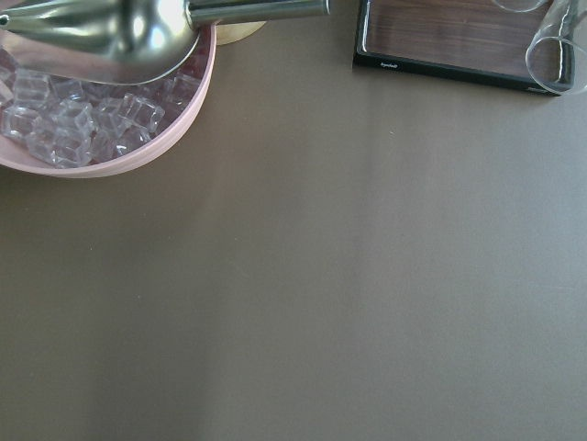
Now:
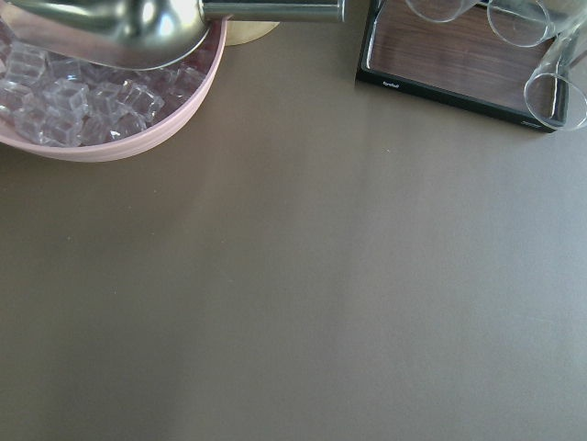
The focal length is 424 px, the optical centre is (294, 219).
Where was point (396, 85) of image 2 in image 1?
[395, 66]
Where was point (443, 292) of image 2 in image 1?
[457, 269]
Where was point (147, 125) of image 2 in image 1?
[150, 136]
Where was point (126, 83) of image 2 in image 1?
[126, 96]
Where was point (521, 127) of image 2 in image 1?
[527, 93]
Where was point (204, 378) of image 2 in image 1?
[231, 370]
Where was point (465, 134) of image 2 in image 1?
[469, 107]
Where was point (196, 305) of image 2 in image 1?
[216, 302]
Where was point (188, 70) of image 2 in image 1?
[184, 77]
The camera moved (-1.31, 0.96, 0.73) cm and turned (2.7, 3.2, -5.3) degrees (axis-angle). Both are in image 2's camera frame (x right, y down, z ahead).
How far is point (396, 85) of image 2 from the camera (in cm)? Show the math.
In image 1: (395, 66)
Lens distortion: small
Corrected for the turn = (395, 66) rotated by (-2.7, -3.2, 5.3) degrees = (381, 98)
Parallax in x = 381 - 396 = -15 px
Pixels from centre = 381 - 294 = 87 px
Depth = (focal length * move right - pixels from centre * move ahead) / parallax = (424 * (-1.31) - 87 * 0.73) / (-15) = (-555.44 - 63.51) / (-15) = -618.95 / (-15) = 41.3 cm
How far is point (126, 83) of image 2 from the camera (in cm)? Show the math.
In image 1: (126, 96)
Lens distortion: small
Corrected for the turn = (126, 96) rotated by (-2.7, -3.2, 5.3) degrees = (112, 99)
Parallax in y = 99 - 83 = 16 px
Pixels from centre = 99 - 219 = -120 px
Depth = (focal length * move down - pixels from centre * move ahead) / parallax = (424 * 0.96 - (-120) * 0.73) / 16 = (407.04 - (-87.6)) / 16 = 494.64 / 16 = 30.9 cm
